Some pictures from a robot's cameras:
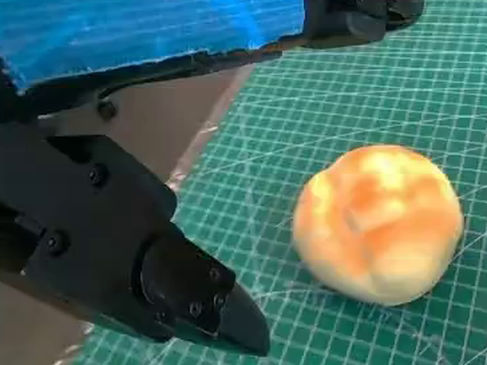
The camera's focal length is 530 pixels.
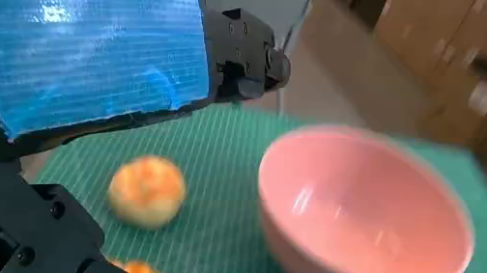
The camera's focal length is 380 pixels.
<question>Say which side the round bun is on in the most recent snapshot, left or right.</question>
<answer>left</answer>
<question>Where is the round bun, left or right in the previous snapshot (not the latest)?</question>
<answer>right</answer>
